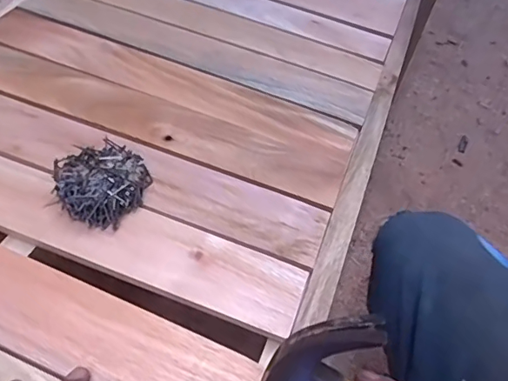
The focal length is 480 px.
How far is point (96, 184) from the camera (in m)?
0.467
